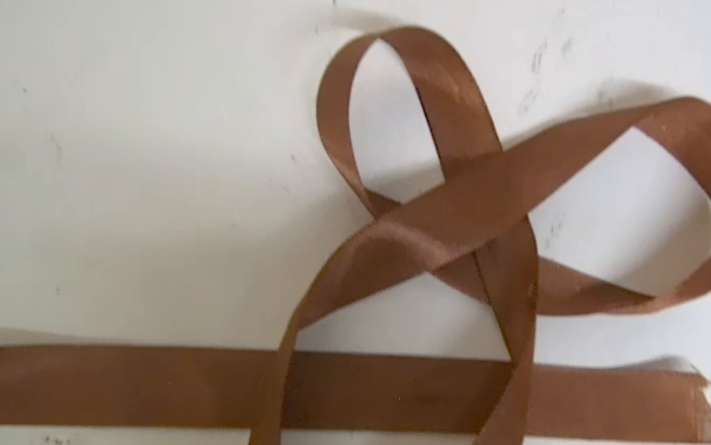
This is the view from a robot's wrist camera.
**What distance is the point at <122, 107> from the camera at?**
It's roughly 19 centimeters from the lens.

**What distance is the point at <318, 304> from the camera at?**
It's roughly 17 centimeters from the lens.

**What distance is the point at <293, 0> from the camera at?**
It's roughly 21 centimeters from the lens.

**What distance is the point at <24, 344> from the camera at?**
It's roughly 17 centimeters from the lens.

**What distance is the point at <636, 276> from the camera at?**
It's roughly 18 centimeters from the lens.

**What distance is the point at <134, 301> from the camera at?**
It's roughly 17 centimeters from the lens.

